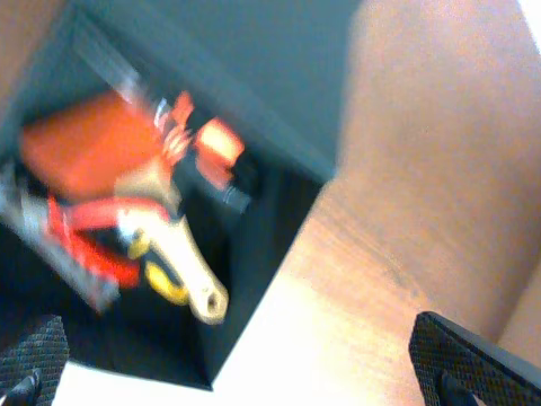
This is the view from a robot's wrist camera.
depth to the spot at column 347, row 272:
44.4 cm
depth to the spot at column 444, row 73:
45.1 cm
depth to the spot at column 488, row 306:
70.5 cm
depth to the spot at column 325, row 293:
43.2 cm
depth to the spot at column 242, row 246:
30.1 cm
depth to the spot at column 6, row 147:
21.6 cm
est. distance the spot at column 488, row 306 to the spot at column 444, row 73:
47.0 cm
